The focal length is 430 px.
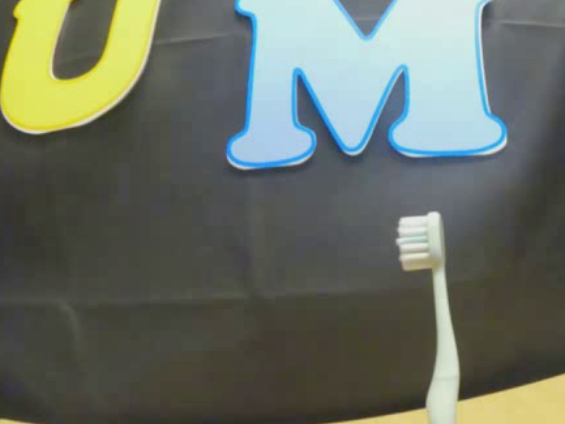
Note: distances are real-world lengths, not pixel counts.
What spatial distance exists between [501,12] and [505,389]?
744 mm

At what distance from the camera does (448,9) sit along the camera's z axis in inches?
21.18

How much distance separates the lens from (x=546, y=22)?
516 mm

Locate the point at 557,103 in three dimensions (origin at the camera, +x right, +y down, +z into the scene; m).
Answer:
(0.412, -0.208, 0.522)

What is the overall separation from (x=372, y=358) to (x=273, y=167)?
35.7 centimetres

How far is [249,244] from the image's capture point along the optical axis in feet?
1.951

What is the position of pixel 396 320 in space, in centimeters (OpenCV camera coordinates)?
(16.5, 18.6, 58.4)

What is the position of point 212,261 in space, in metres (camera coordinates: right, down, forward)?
(-0.106, 0.078, 0.600)

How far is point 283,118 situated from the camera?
0.584 m

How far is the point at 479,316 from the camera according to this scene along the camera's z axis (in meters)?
0.569

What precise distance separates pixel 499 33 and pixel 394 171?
12.14 inches

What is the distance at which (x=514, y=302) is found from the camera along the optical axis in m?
0.567

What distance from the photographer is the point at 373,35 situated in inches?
21.98

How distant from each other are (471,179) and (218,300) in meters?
0.425

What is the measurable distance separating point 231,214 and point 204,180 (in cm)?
6.9

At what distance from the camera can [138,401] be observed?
61.2 centimetres

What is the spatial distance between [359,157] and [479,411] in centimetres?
47.0

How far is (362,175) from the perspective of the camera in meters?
0.572
